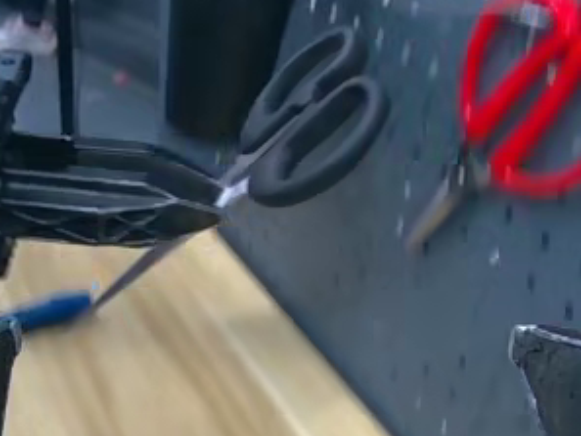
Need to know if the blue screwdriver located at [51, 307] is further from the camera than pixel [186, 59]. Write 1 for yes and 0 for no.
1

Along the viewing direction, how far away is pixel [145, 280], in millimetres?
Approximately 602 mm

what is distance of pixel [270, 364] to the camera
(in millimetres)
Approximately 539 mm

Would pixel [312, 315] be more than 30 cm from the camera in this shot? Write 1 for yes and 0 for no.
1

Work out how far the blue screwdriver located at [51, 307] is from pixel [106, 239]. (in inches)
Approximately 11.2 in

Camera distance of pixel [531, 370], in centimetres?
Approximately 10.8 cm

